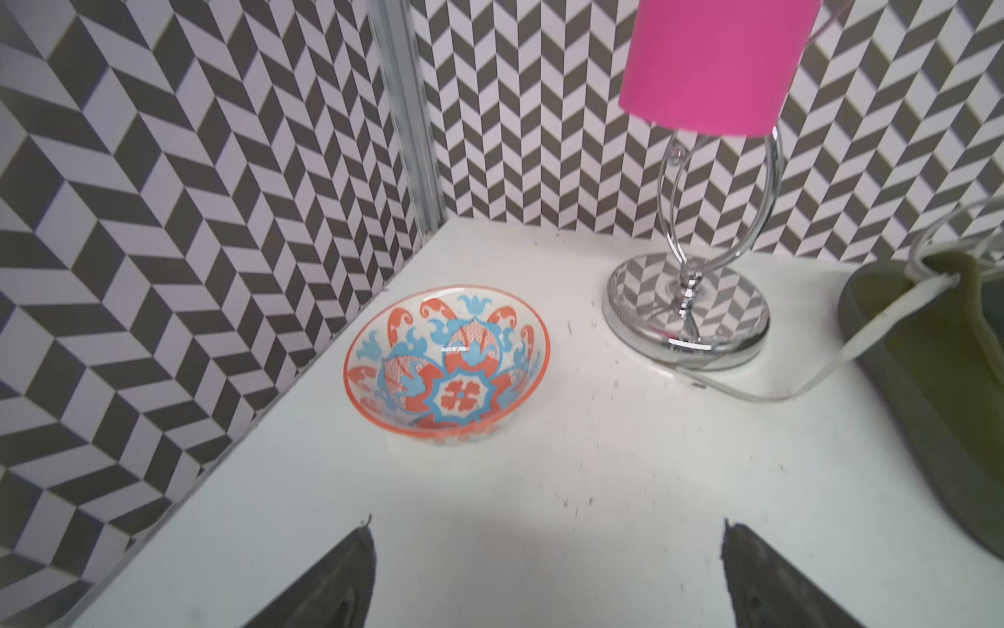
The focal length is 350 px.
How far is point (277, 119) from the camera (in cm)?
29.4
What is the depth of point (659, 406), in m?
0.258
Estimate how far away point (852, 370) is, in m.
0.279
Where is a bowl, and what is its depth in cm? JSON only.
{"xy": [447, 365], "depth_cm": 26.7}
